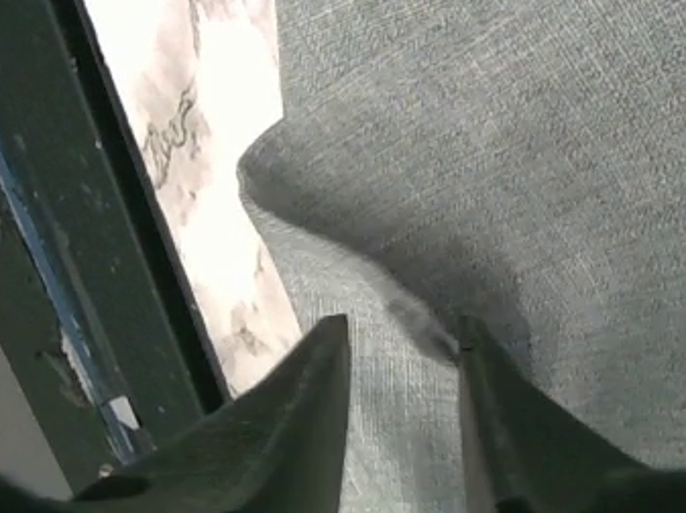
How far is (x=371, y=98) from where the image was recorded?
16.7 cm

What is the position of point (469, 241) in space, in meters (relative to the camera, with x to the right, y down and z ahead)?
(0.027, -0.003, 0.169)

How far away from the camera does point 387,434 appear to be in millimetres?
190

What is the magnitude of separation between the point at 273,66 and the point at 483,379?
117 mm

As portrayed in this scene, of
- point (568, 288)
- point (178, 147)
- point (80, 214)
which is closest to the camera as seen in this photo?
point (568, 288)

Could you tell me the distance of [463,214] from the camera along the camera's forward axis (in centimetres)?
16.7

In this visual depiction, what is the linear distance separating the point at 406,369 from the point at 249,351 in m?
0.10

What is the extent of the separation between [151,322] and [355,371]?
5.10 inches

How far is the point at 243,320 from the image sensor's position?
0.26 meters

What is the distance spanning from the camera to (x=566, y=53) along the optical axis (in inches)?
5.46

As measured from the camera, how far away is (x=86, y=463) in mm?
377

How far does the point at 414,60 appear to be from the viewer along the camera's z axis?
15.7cm

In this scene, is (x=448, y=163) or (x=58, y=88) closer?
(x=448, y=163)

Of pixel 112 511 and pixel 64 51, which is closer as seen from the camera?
pixel 112 511

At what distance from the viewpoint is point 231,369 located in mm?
277

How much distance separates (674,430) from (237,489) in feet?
0.34

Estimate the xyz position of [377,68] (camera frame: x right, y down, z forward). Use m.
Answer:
(0.007, -0.039, 0.164)

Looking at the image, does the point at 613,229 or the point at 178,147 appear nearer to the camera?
the point at 613,229

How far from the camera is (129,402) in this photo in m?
0.34

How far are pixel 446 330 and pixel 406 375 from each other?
0.045 feet

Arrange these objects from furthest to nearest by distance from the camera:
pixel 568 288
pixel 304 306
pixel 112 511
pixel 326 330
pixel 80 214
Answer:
pixel 80 214 → pixel 304 306 → pixel 568 288 → pixel 326 330 → pixel 112 511

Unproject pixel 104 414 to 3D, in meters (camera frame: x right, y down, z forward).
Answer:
(-0.097, 0.065, 0.345)

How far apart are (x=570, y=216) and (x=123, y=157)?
0.531 feet
